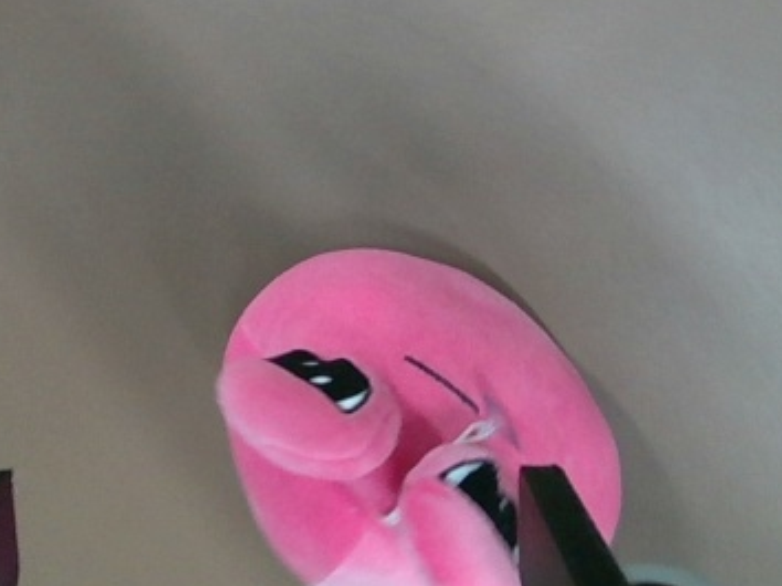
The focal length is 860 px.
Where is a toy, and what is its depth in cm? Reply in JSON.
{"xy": [429, 454], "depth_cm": 28.5}
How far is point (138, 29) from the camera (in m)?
0.532
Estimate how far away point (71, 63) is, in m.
0.549
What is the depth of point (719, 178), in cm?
40.9
